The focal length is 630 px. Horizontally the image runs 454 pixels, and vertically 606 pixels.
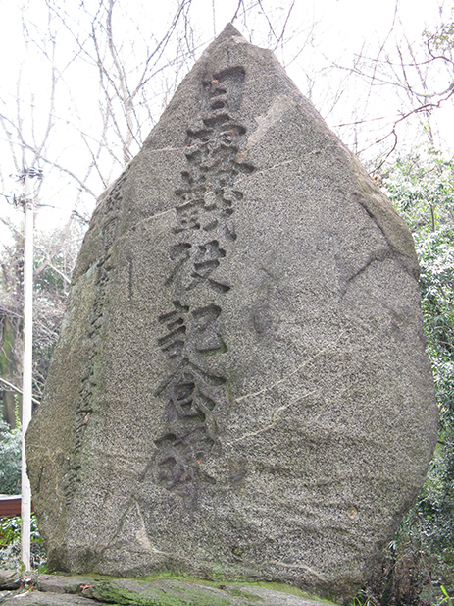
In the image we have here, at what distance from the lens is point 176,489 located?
105 inches

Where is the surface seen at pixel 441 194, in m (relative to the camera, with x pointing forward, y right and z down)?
(6.07, 2.08, -1.05)

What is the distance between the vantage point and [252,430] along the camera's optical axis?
8.68 feet

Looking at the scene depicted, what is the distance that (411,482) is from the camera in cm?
264

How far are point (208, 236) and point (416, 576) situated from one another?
4.11m

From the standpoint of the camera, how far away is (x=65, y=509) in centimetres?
277

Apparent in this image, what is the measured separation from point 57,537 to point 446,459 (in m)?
3.82

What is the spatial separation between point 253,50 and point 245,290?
1.56 m

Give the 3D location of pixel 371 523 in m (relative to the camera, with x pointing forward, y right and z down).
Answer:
(2.54, 0.59, 0.90)

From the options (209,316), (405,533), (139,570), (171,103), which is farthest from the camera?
(405,533)

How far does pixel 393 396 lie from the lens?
2.72 metres

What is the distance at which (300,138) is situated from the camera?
3.23m

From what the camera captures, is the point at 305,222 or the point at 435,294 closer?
the point at 305,222

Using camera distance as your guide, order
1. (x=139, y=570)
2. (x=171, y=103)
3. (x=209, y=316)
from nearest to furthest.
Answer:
(x=139, y=570) < (x=209, y=316) < (x=171, y=103)

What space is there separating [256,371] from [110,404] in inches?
27.7

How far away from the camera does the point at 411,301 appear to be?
9.79 ft

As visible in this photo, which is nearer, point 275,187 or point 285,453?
point 285,453

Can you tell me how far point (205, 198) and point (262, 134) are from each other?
0.46 m

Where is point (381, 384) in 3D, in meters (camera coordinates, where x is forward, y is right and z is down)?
(2.72, 0.68, 0.36)

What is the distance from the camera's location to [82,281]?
364 cm

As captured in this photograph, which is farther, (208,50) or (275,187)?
(208,50)

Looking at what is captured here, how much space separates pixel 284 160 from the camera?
320 centimetres

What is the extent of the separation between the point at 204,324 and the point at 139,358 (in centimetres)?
35
